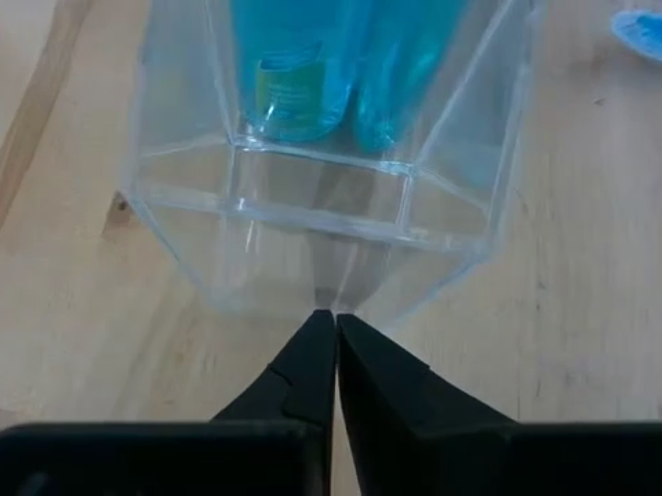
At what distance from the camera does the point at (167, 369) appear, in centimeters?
About 14.2 cm.
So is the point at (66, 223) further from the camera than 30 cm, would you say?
No.
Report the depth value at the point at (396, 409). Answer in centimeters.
About 6.3 cm.
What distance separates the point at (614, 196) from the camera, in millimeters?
About 198 mm.
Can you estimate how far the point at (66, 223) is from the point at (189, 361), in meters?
About 0.075 m.
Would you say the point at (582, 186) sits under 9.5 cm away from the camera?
No.
